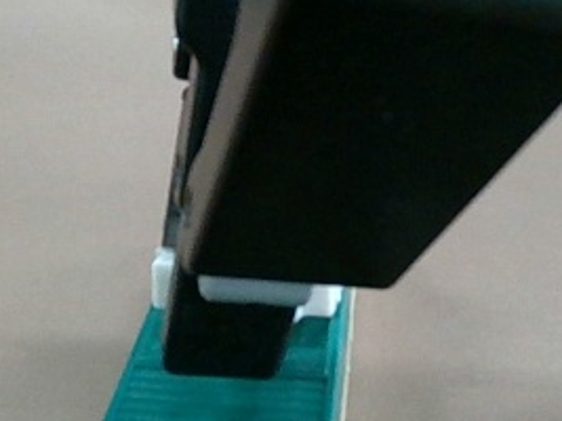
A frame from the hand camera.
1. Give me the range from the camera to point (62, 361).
I'd estimate 21.0 centimeters.
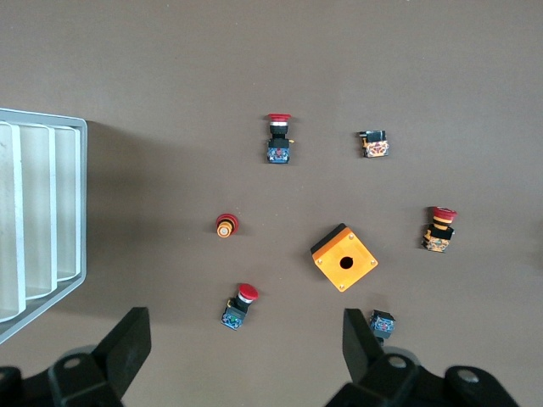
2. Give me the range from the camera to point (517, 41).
I'd estimate 52.3 centimeters.
